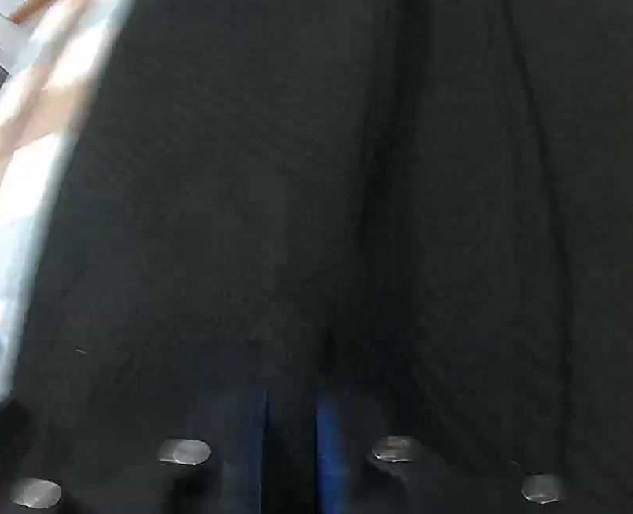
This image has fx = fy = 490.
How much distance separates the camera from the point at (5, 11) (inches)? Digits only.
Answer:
100.1
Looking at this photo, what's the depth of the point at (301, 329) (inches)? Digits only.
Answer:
5.7
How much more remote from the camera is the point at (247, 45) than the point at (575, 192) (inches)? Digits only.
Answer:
3.1
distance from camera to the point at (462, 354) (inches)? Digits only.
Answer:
5.1
